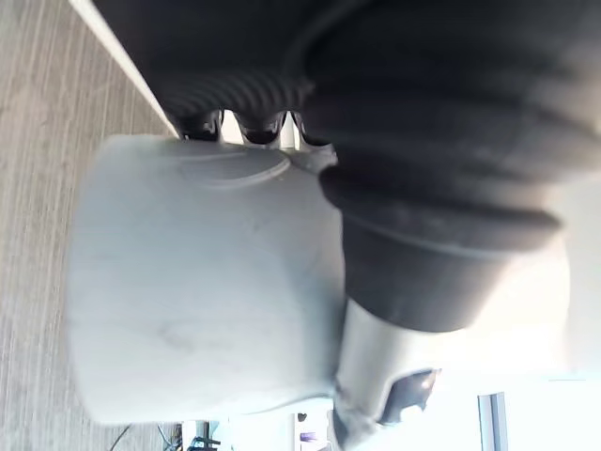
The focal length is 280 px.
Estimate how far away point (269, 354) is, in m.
0.081
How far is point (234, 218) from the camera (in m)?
0.083
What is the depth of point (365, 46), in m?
0.046
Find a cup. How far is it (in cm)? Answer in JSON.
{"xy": [197, 309], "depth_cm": 7.7}
